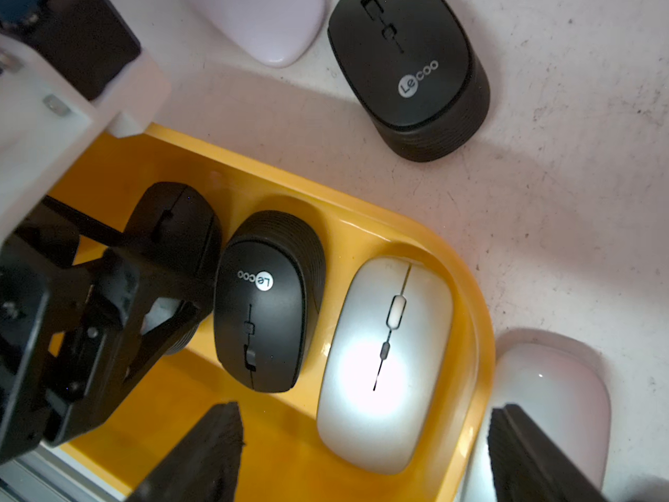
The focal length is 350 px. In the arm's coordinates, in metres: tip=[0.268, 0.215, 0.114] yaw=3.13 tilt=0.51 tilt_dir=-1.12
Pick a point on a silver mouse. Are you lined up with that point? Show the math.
Silver mouse: at (390, 338)
Spot straight below the gripper: (417, 333)
Error right in the image ≈ -0.013 m
Error up in the image ≈ -0.003 m
Image right, in the arm's axes = (cos(yaw), sin(yaw)) = (cos(3.13), sin(3.13)) = (-1.000, 0.012)
Image up, in the arm's axes = (-sin(yaw), cos(yaw)) = (-0.012, -1.000)
Move = error right × image right + error up × image up = -0.013 × (-1.000, 0.012) + (-0.003) × (-0.012, -1.000) = (0.013, 0.003) m
Goal = tip + move = (0.268, 0.215) + (0.013, 0.003) = (0.281, 0.218) m
Distance to move = √(0.013² + 0.003²) = 0.013 m
Lined up (within 0.02 m)? 0.013 < 0.02, so yes
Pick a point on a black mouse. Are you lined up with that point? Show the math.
Black mouse: at (408, 62)
Spot straight below the gripper: (417, 333)
Error right in the image ≈ -0.003 m
Error up in the image ≈ 0.121 m
Image right, in the arm's axes = (cos(yaw), sin(yaw)) = (cos(3.13), sin(3.13)) = (-1.000, 0.012)
Image up, in the arm's axes = (-sin(yaw), cos(yaw)) = (-0.012, -1.000)
Move = error right × image right + error up × image up = -0.003 × (-1.000, 0.012) + 0.121 × (-0.012, -1.000) = (0.002, -0.121) m
Goal = tip + move = (0.268, 0.215) + (0.002, -0.121) = (0.270, 0.094) m
Distance to move = √(0.002² + (-0.121)²) = 0.121 m
Lined up (within 0.02 m)? 0.121 ≥ 0.02, so no
